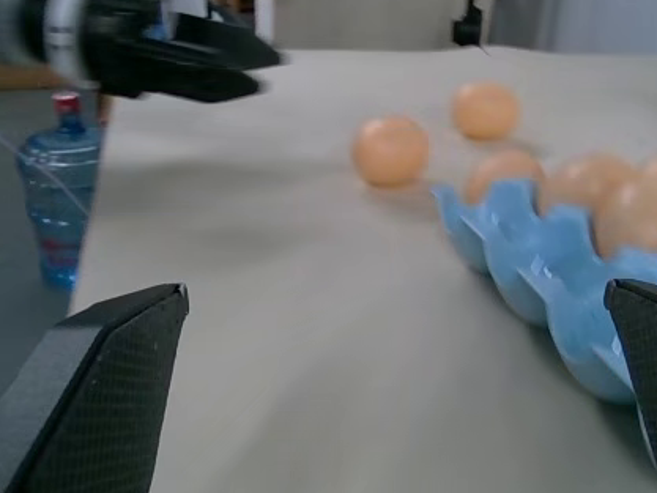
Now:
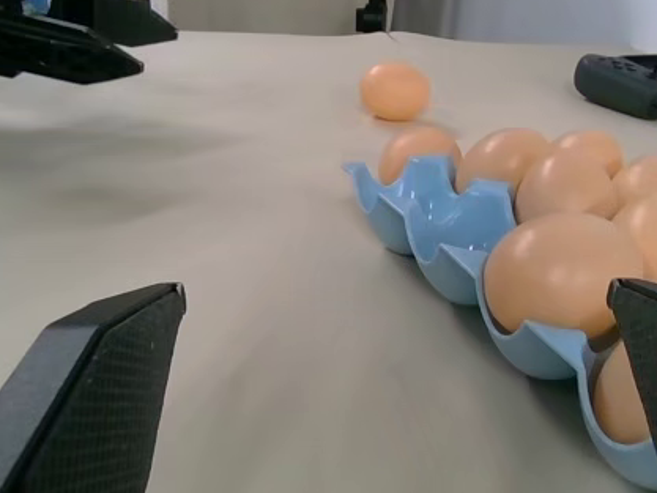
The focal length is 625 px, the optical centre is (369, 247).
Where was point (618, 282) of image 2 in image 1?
on the gripper
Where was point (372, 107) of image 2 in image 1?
[462, 127]
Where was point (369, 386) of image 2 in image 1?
[444, 398]
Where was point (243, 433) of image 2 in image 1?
[330, 434]
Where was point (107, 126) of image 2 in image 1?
[218, 146]
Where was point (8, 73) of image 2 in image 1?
[136, 101]
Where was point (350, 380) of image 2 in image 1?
[427, 391]
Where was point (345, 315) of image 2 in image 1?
[426, 331]
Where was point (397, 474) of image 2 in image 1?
[465, 480]
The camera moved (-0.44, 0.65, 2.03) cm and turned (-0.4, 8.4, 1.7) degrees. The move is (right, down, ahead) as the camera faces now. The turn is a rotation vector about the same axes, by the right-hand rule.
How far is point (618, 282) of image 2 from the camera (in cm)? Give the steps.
Match in image 1: it moves with the camera, so can't triangulate
Depth ≈ 10.1 cm
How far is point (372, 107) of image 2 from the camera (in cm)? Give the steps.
Match in image 1: (462, 127)
Lens distortion: small
Without the rotation = (462, 127) rotated by (0.4, -8.4, -1.7) degrees = (366, 122)
Parallax in y = 122 − 107 = 15 px
Pixels from centre = 122 − 247 = -125 px
Depth = (focal length × move down − pixels from centre × move ahead) / parallax = (625 × 0.65 − (-125) × 2.03) / 15 = (406.25 − (-253.75)) / 15 = 660 / 15 = 44.0 cm
